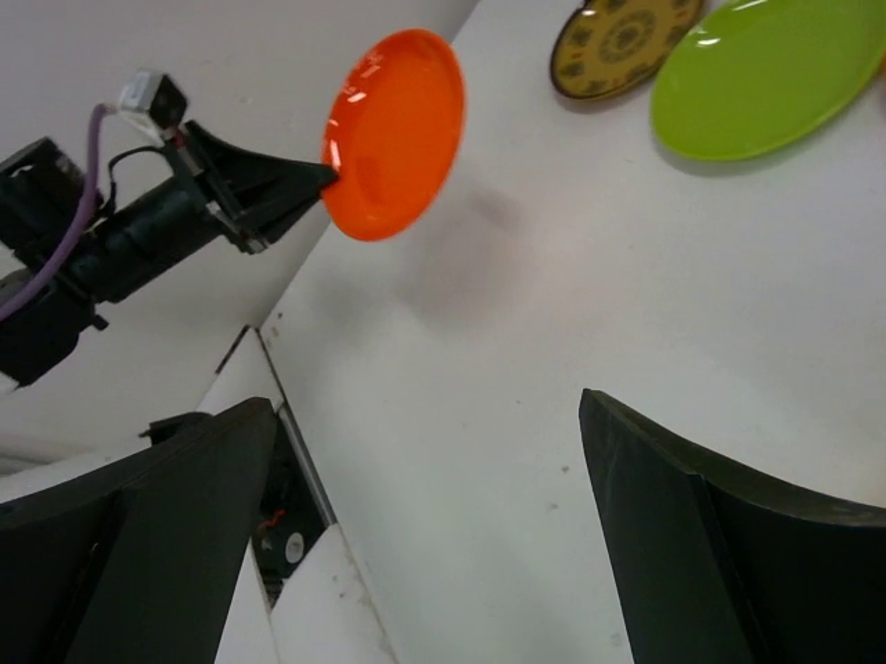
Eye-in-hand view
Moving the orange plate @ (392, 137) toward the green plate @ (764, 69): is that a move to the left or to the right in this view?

Right

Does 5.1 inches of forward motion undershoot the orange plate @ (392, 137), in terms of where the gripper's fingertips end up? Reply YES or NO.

YES

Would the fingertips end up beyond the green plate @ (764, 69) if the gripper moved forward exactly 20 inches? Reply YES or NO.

YES

